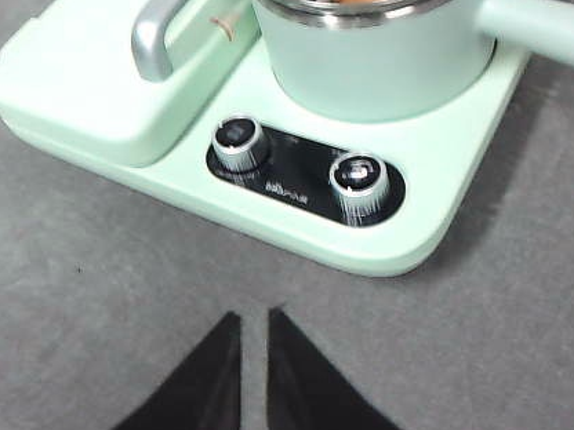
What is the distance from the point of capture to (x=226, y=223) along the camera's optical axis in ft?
1.310

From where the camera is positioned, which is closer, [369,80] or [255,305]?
[369,80]

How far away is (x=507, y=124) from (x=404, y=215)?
13.7 centimetres

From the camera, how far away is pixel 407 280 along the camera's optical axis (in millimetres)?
391

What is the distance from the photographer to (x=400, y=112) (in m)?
0.386

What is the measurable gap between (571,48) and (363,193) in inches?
5.22

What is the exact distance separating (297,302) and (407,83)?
0.496 feet

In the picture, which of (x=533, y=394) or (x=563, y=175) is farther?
(x=563, y=175)

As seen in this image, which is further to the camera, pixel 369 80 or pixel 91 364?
pixel 91 364

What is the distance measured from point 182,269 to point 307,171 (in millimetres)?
115

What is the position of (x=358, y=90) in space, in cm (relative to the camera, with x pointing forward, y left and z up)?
(37.2, -4.3, 7.5)

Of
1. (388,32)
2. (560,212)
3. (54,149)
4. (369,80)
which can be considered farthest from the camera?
(54,149)

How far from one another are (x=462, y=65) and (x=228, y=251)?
19.3 cm

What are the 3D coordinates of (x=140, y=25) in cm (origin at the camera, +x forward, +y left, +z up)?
(38.7, 9.4, 12.1)

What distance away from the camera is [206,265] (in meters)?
0.425

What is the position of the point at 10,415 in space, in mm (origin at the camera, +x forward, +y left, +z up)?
(392, 175, -127)

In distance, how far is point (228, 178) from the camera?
1.278 ft

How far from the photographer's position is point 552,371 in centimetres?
34.8

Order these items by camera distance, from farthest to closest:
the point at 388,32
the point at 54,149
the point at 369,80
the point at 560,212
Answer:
the point at 54,149 → the point at 560,212 → the point at 369,80 → the point at 388,32

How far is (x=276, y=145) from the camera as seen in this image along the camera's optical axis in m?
0.397

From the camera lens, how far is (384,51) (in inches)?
13.60

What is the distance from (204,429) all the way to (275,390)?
2.9 cm

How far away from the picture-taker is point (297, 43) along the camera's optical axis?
1.181 ft
